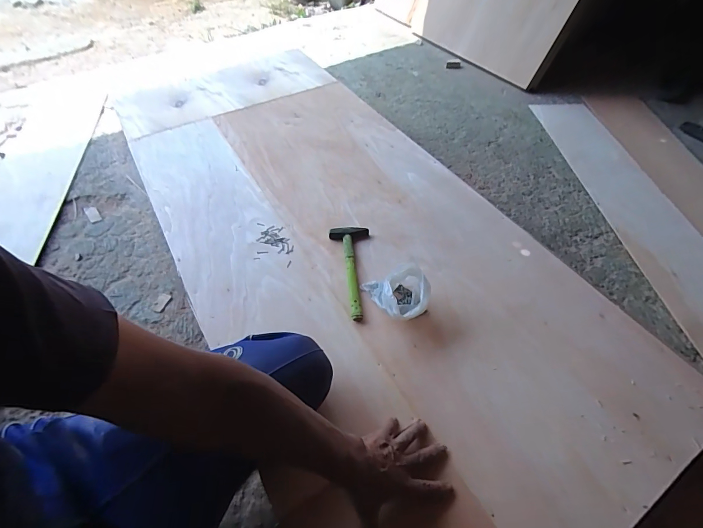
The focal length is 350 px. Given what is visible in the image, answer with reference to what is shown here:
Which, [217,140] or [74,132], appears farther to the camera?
[74,132]

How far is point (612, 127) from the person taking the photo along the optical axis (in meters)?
1.347

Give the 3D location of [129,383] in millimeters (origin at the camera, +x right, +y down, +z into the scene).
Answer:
(-160, 86, 255)

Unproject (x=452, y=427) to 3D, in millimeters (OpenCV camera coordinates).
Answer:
(166, 268, 578)

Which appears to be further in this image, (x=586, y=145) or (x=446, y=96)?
(x=446, y=96)

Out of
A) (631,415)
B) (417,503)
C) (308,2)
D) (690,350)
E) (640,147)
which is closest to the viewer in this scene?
(417,503)

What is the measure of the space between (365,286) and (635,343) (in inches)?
20.74

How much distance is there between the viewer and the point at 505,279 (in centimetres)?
76.8

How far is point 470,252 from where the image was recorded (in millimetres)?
804

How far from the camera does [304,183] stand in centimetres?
95.4

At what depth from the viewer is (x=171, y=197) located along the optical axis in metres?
0.913

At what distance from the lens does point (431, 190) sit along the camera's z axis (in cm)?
93.3

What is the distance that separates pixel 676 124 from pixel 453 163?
34.20 inches

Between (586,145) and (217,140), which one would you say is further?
(586,145)

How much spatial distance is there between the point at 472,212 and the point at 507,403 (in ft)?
1.509

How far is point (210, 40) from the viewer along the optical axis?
6.052ft

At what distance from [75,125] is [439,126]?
4.398ft

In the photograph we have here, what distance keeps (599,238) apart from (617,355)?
440mm

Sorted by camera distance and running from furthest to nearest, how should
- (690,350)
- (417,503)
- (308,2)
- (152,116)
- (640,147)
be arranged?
(308,2) → (640,147) → (152,116) → (690,350) → (417,503)

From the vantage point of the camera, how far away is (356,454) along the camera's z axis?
441 millimetres

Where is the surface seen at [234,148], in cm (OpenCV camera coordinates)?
(-34.6, -34.3, 104.7)

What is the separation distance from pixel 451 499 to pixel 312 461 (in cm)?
24.1

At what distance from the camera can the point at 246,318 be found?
707 millimetres
